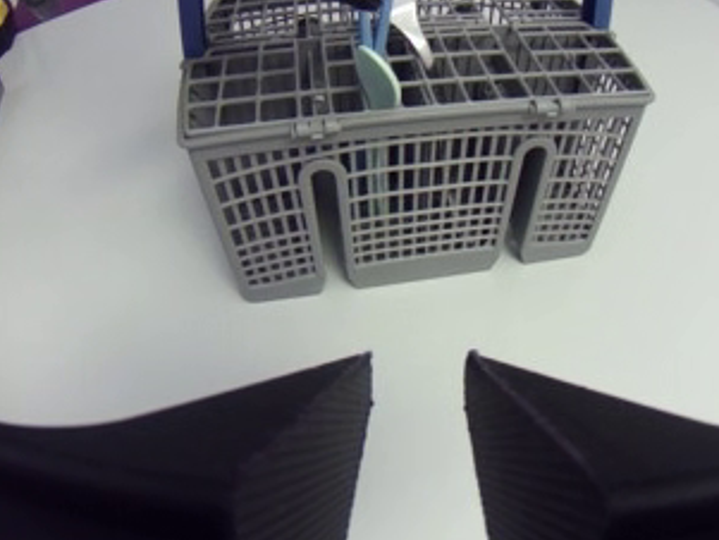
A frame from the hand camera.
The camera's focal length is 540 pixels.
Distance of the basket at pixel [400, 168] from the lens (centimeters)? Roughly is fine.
24 cm

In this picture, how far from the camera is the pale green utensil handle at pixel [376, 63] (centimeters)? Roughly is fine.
21 cm

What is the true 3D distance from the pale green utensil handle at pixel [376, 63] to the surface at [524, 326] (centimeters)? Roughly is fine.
16 cm

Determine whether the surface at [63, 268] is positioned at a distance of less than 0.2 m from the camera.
No

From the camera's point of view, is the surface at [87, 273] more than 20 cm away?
Yes

